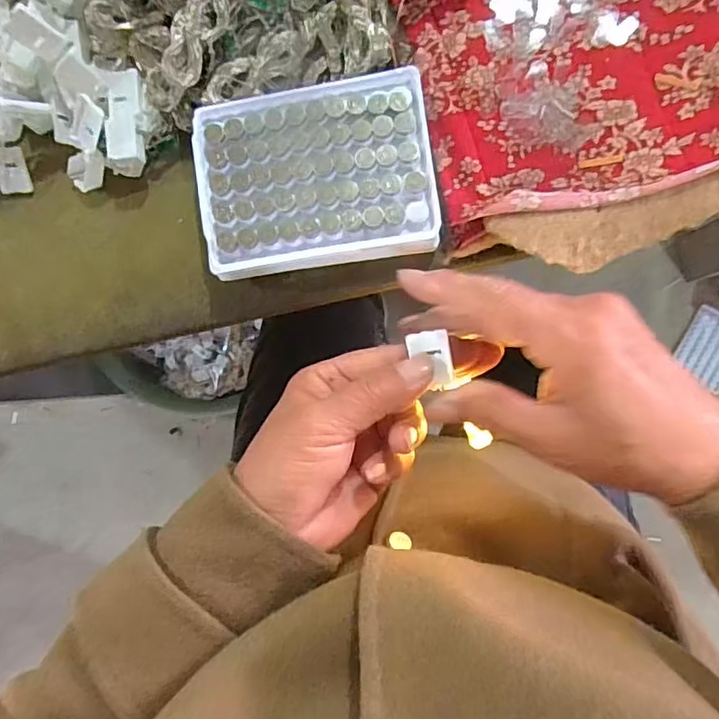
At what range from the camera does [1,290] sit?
1.147 feet

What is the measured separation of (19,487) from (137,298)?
3.156ft

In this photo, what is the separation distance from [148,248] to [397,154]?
16.0 cm

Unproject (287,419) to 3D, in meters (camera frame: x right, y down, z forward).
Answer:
(-0.034, 0.028, 0.261)

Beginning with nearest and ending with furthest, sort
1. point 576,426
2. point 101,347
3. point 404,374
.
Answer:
point 576,426
point 404,374
point 101,347

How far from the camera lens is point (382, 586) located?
22.0 cm

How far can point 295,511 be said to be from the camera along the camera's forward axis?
0.251 m

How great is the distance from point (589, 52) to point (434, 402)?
8.45 inches

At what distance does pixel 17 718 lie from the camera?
0.812 ft

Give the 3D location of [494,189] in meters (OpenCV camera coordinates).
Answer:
(0.073, -0.092, 0.304)

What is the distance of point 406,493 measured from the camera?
363 mm

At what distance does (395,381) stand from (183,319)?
0.501ft

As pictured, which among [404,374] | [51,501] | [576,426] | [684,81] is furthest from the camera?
[51,501]

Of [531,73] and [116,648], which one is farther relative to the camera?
[531,73]

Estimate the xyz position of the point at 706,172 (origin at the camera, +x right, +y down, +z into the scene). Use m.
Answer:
(0.177, -0.095, 0.285)

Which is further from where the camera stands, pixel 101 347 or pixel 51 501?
pixel 51 501

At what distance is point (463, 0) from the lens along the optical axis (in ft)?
1.004

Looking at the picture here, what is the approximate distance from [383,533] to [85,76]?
1.030 feet

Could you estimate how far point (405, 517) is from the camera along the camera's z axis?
347mm

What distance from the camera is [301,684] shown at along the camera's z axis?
0.221 meters

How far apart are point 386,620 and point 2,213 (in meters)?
0.333

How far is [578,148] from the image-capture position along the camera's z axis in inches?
11.84

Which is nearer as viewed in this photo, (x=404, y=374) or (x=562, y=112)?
(x=404, y=374)
